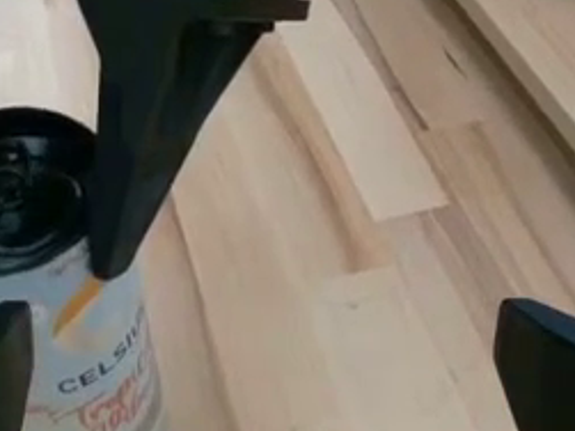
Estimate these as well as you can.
The spot at pixel (434, 214) vs the spot at pixel (26, 193), which is nearer the lens? Answer: The spot at pixel (26, 193)
what is distance of the spot at pixel (264, 14) to the camera Answer: 15.3 cm
Distance of the spot at pixel (264, 14) relative to the spot at pixel (248, 12)? Answer: 0.6 cm
Work out how far the spot at pixel (434, 214) is from the spot at pixel (257, 12). Answer: 24.9 cm
Need depth of the spot at pixel (262, 239) from the camera. Answer: 36.7 cm
Compute the norm of the vector from the spot at pixel (26, 193) to the spot at pixel (17, 319). Answer: 8.4 cm
Is the distance from the camera to the spot at pixel (257, 12) greater than the distance to the spot at pixel (17, 319)? True or false? Answer: True
